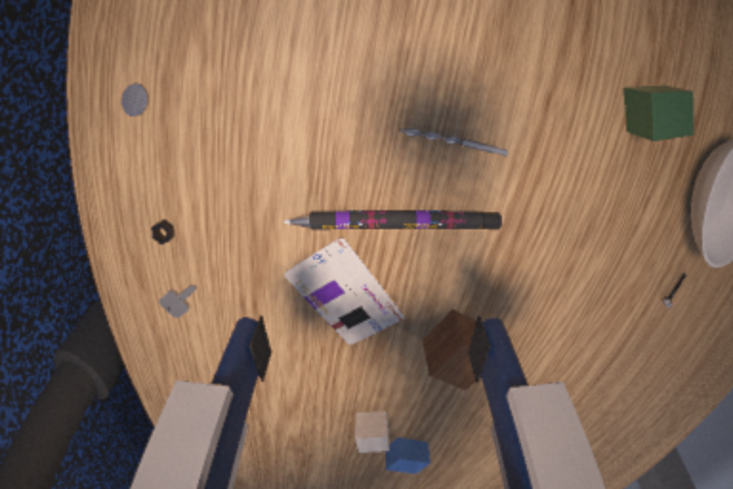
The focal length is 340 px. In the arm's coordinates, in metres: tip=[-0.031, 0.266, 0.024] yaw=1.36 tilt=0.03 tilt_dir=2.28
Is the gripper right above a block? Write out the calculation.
Block: at (451, 350)
Going straight down, the gripper lands at: (367, 239)
Offset right in the image: about 0.060 m
Offset up in the image: about -0.072 m
Image right, in the arm's axes = (cos(yaw), sin(yaw)) = (cos(1.36), sin(1.36)) = (0.209, 0.978)
Image up, in the arm's axes = (-sin(yaw), cos(yaw)) = (-0.978, 0.209)
Move = offset right * image right + offset up * image up = 0.060 * (0.209, 0.978) + (-0.072) * (-0.978, 0.209) = (0.083, 0.044) m
Goal = tip + move = (-0.031, 0.266) + (0.083, 0.044) = (0.052, 0.310) m
Distance to move = sqrt(0.083^2 + 0.044^2) = 0.094 m
Lined up (within 0.02 m)? 0.094 >= 0.02, so no
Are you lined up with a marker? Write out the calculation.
Marker: at (397, 220)
Going straight down, the gripper lands at: (367, 239)
Offset right in the image: about 0.018 m
Offset up in the image: about 0.019 m
Image right, in the arm's axes = (cos(yaw), sin(yaw)) = (cos(1.36), sin(1.36)) = (0.209, 0.978)
Image up, in the arm's axes = (-sin(yaw), cos(yaw)) = (-0.978, 0.209)
Move = offset right * image right + offset up * image up = 0.018 * (0.209, 0.978) + 0.019 * (-0.978, 0.209) = (-0.015, 0.022) m
Goal = tip + move = (-0.031, 0.266) + (-0.015, 0.022) = (-0.046, 0.288) m
Distance to move = sqrt((-0.015)^2 + 0.022^2) = 0.027 m
Lined up (within 0.02 m)? 0.027 >= 0.02, so no
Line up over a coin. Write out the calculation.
Coin: at (134, 100)
Going straight down, the gripper lands at: (367, 239)
Offset right in the image: about -0.154 m
Offset up in the image: about 0.113 m
Image right, in the arm's axes = (cos(yaw), sin(yaw)) = (cos(1.36), sin(1.36)) = (0.209, 0.978)
Image up, in the arm's axes = (-sin(yaw), cos(yaw)) = (-0.978, 0.209)
Move = offset right * image right + offset up * image up = -0.154 * (0.209, 0.978) + 0.113 * (-0.978, 0.209) = (-0.143, -0.127) m
Goal = tip + move = (-0.031, 0.266) + (-0.143, -0.127) = (-0.174, 0.139) m
Distance to move = sqrt((-0.143)^2 + (-0.127)^2) = 0.191 m
Lined up to begin with (within 0.02 m)? 0.191 >= 0.02, so no
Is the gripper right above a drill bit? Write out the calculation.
Drill bit: at (455, 140)
Going straight down, the gripper lands at: (367, 239)
Offset right in the image: about 0.054 m
Offset up in the image: about 0.070 m
Image right, in the arm's axes = (cos(yaw), sin(yaw)) = (cos(1.36), sin(1.36)) = (0.209, 0.978)
Image up, in the arm's axes = (-sin(yaw), cos(yaw)) = (-0.978, 0.209)
Move = offset right * image right + offset up * image up = 0.054 * (0.209, 0.978) + 0.070 * (-0.978, 0.209) = (-0.057, 0.067) m
Goal = tip + move = (-0.031, 0.266) + (-0.057, 0.067) = (-0.088, 0.333) m
Distance to move = sqrt((-0.057)^2 + 0.067^2) = 0.088 m
Lined up (within 0.02 m)? 0.088 >= 0.02, so no
